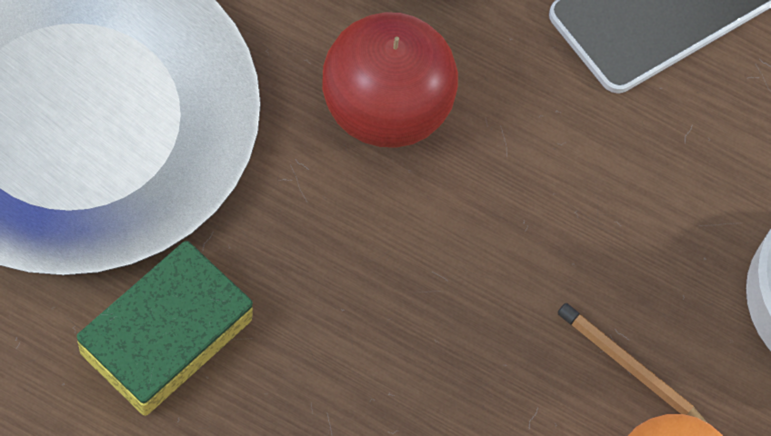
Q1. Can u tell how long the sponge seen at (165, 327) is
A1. 3.5in.

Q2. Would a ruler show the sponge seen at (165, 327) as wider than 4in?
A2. No.

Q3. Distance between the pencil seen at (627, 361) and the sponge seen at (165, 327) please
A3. 10.7in.

